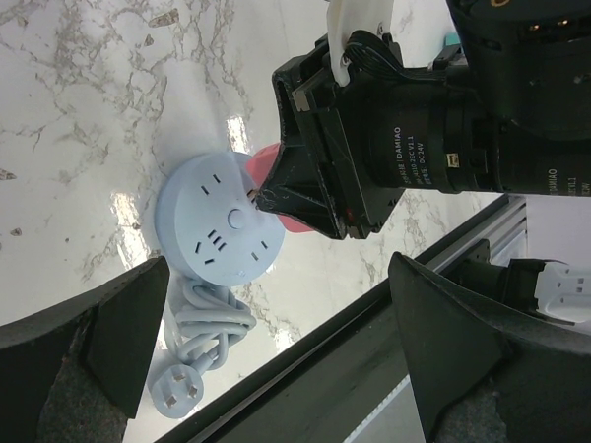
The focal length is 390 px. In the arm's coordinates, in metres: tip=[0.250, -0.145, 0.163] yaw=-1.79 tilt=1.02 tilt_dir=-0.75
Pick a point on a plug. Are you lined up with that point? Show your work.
Plug: at (178, 389)
Where the gripper would land if it went straight down: (138, 234)
Gap right in the image ≈ 0.021 m
Gap up in the image ≈ -0.113 m
Image right, in the arm's axes = (cos(yaw), sin(yaw)) = (cos(-1.79), sin(-1.79)) = (-0.217, -0.976)
Image up, in the arm's axes = (-sin(yaw), cos(yaw)) = (0.976, -0.217)
Move = gap right × image right + gap up × image up = 0.021 × (-0.217, -0.976) + (-0.113) × (0.976, -0.217) = (-0.115, 0.004) m
New position = tip + move = (0.250, -0.145) + (-0.115, 0.004) = (0.135, -0.141) m
Distance to move = √((-0.115)² + 0.004²) = 0.115 m
Lined up (within 0.02 m)? 0.115 ≥ 0.02, so no
